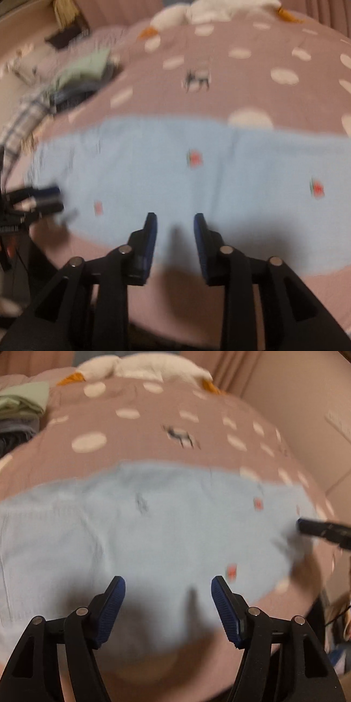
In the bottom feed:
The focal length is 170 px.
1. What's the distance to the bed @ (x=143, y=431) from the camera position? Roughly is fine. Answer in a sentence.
The camera is 31 centimetres from the bed @ (x=143, y=431).
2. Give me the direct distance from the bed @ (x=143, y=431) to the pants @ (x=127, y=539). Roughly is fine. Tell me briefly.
About 26 centimetres apart.
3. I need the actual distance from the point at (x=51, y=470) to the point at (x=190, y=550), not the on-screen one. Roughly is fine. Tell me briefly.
About 22 centimetres apart.
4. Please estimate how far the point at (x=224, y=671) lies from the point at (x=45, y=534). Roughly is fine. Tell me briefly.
22 centimetres
